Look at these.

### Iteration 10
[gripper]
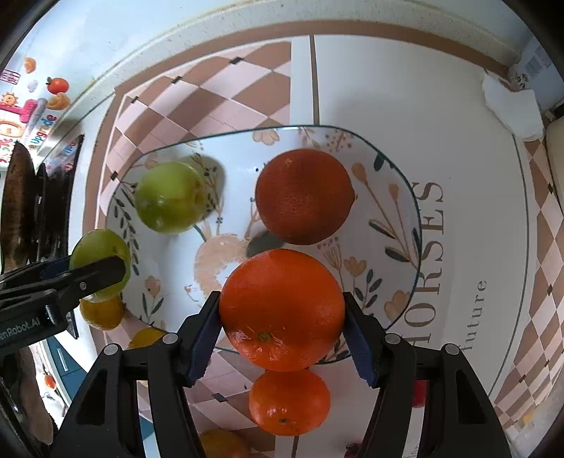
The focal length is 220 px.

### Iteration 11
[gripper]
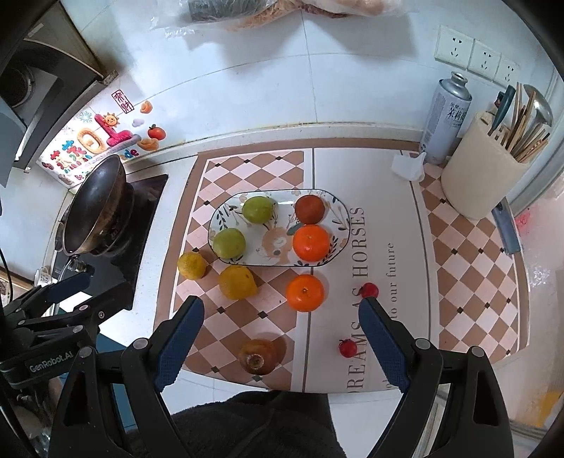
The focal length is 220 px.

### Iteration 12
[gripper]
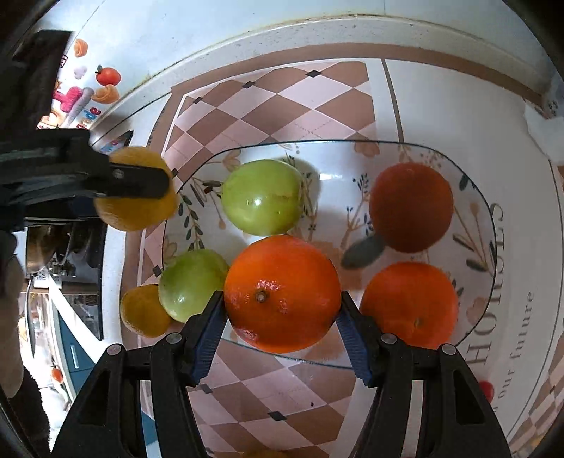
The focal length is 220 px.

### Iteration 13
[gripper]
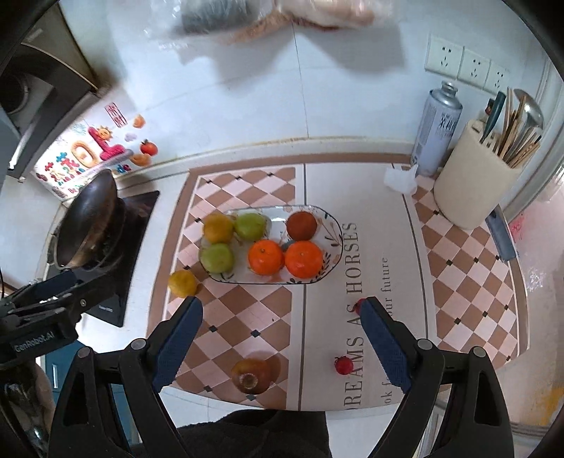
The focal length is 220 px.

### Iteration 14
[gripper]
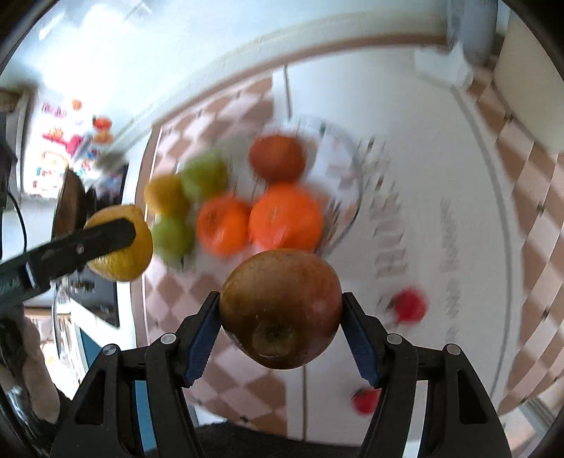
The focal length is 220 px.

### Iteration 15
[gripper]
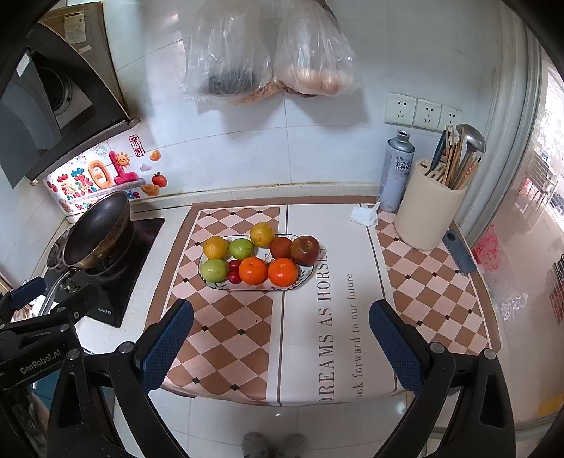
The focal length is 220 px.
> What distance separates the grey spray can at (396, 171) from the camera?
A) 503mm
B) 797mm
A
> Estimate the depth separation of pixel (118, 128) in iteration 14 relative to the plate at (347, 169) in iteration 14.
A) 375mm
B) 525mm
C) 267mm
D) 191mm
D
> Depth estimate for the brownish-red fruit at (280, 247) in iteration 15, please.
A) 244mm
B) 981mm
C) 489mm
C
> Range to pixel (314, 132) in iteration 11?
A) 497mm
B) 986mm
A
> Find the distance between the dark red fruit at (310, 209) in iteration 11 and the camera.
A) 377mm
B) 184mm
A
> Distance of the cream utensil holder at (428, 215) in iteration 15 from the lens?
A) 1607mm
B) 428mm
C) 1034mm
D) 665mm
B
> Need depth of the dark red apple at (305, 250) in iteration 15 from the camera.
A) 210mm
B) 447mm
B
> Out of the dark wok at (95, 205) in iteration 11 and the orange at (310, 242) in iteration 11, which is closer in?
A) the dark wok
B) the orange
B
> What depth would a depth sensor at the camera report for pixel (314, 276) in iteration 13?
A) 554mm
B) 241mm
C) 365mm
C
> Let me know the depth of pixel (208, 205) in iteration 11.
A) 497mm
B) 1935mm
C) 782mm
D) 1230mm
A
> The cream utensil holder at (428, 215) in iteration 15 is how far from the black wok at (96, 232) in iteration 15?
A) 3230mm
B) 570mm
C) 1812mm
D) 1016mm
D
